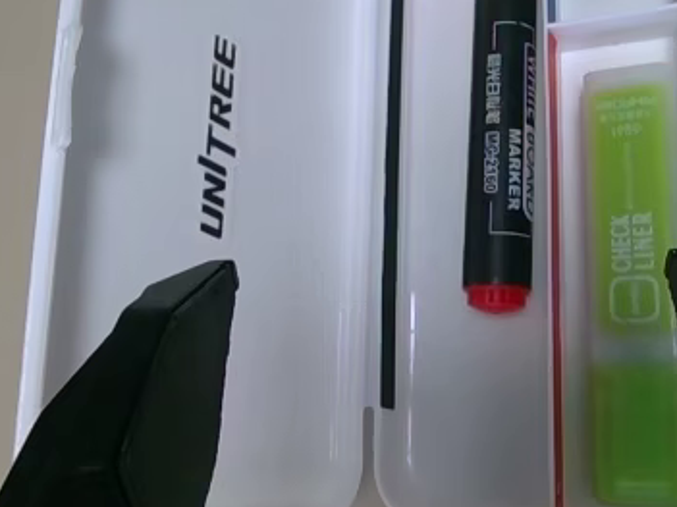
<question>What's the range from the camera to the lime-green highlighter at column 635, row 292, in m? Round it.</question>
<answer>0.18</answer>
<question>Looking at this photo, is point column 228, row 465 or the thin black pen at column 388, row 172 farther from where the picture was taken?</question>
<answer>thin black pen at column 388, row 172</answer>
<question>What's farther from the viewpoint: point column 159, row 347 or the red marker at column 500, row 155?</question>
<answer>red marker at column 500, row 155</answer>
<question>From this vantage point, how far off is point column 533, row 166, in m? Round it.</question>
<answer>0.20</answer>
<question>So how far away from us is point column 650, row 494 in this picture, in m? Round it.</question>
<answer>0.17</answer>
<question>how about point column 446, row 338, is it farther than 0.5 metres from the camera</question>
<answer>No</answer>
